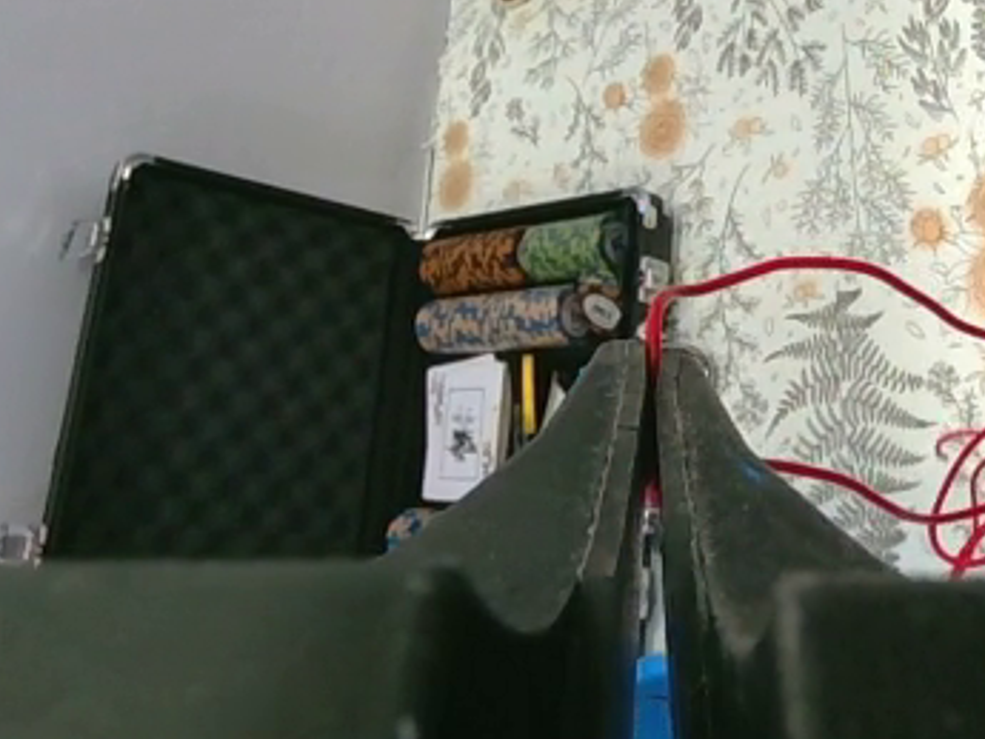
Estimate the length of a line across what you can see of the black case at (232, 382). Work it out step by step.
Actual span ≈ 22.3 cm
Endpoints: (78, 353), (423, 419)
Apparent span = √((423 - 78)² + (419 - 353)²) = 351 px
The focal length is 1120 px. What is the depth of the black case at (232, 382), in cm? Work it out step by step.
Depth = focal length · actual span / apparent span = 1120 · 22.3 / 351 = 71.2 cm
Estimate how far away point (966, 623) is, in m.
0.034
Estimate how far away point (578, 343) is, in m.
0.700
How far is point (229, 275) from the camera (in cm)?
72.8
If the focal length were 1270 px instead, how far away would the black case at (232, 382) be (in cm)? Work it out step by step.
Depth = focal length · actual span / apparent span = 1270 · 22.3 / 351 = 80.7 cm
